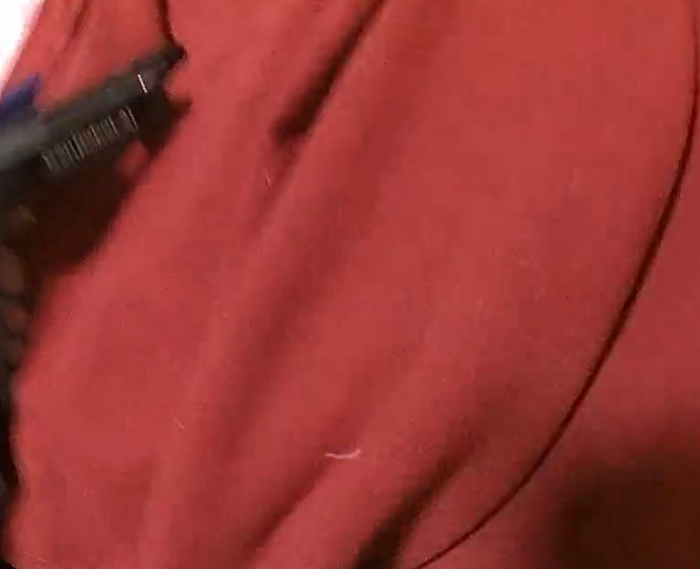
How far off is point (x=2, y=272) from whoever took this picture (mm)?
165 mm, roughly.
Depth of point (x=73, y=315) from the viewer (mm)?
I'd estimate 166 mm.
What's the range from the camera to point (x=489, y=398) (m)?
That's 0.106 m.
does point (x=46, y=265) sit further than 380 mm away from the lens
Nope
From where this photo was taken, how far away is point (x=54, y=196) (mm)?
Somewhere near 177 mm.
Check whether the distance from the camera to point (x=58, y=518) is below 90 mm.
Nope
